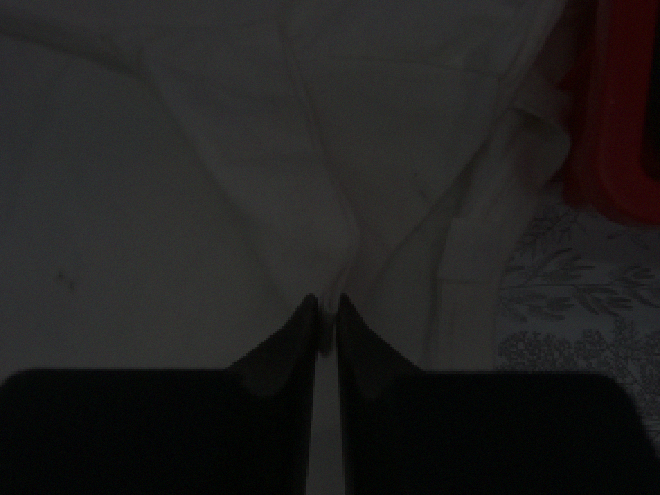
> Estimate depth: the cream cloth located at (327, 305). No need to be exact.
Approximately 134 millimeters.
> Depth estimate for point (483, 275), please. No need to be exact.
Estimated at 206 millimeters.
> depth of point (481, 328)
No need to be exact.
I'd estimate 208 millimeters.
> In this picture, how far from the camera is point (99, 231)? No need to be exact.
248 millimeters or so.
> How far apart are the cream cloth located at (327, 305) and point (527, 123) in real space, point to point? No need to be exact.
Around 140 millimeters, point to point.
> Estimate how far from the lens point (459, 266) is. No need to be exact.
211 millimeters.
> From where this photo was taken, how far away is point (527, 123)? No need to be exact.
Close to 196 millimeters.
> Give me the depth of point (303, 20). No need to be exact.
225 millimeters from the camera.
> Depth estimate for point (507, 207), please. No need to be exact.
Depth: 207 millimeters.
